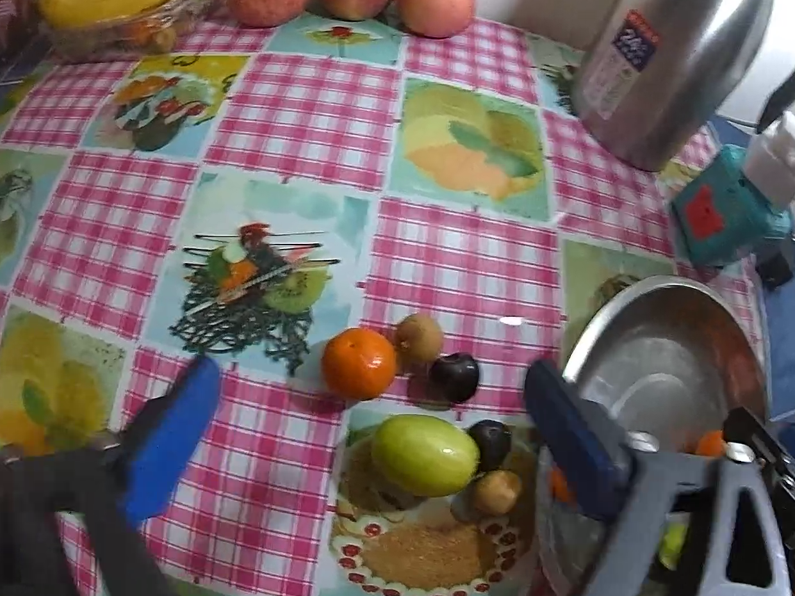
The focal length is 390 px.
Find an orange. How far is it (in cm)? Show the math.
Position in the image: (360, 362)
Opposite edges: (321, 363), (396, 363)
Span in the image = 396 - 321 = 75 px
True span ≈ 3.6 cm
Depth = focal length × true span / span in the image = 390 × 3.6 / 75 = 18.7 cm
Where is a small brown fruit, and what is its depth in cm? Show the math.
Position in the image: (417, 337)
Opposite edges: (418, 313), (418, 362)
Span in the image = 362 - 313 = 49 px
True span ≈ 2.5 cm
Depth = focal length × true span / span in the image = 390 × 2.5 / 49 = 19.9 cm
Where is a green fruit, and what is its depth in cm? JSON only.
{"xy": [424, 455], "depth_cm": 15.6}
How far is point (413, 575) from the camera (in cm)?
15.5
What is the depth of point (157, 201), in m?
0.236
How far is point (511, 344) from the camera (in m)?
0.216
